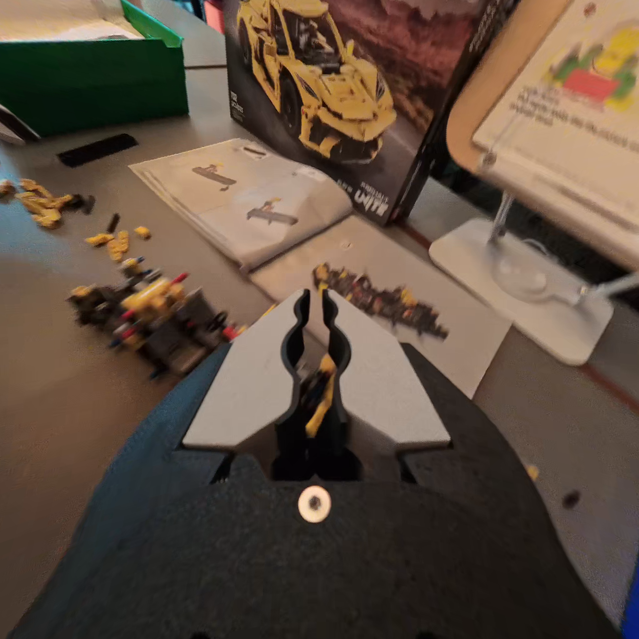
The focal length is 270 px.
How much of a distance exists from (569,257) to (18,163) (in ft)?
7.21

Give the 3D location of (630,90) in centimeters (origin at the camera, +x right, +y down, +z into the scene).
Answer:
(23.6, -17.3, 20.3)

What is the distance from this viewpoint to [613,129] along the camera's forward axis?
0.695 feet

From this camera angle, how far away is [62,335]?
0.24 metres

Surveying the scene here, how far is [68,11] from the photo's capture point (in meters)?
0.44

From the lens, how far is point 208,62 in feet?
2.12

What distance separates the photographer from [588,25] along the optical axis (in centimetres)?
21.1

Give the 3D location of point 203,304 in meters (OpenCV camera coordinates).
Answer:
(-0.102, -0.014, 0.235)

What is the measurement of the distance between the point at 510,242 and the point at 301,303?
43.3 cm

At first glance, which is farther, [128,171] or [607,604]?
[128,171]

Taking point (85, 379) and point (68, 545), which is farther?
point (85, 379)

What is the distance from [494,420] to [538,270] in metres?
0.26

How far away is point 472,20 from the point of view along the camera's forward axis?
0.740 feet

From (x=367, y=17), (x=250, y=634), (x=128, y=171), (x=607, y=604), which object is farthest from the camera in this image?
(x=128, y=171)

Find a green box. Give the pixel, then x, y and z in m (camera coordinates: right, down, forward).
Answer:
(90, 80), at (-0.322, -0.336, 0.376)

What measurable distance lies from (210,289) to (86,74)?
1.233 ft

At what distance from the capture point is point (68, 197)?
0.32 m

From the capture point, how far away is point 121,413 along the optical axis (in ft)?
0.69
